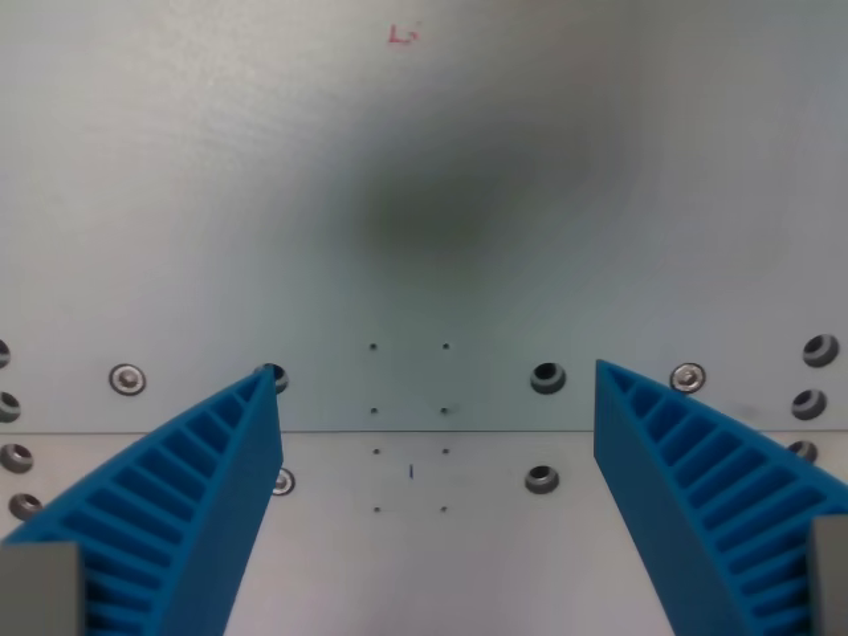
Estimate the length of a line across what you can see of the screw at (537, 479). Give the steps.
Actual span ≈ 1.8 cm
Opposite edges: (525, 479), (558, 479)
Span in pixels = 558 − 525 = 33 px
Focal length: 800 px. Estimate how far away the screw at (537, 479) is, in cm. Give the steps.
Distance = focal length × actual span ÷ span in pixels = 800 × 1.8 ÷ 33 = 43.6 cm
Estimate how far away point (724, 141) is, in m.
0.366
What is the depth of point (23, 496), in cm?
44.3
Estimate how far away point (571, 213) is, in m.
0.379
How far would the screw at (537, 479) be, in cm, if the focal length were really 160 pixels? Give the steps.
Distance = focal length × actual span ÷ span in pixels = 160 × 1.8 ÷ 33 = 8.7 cm
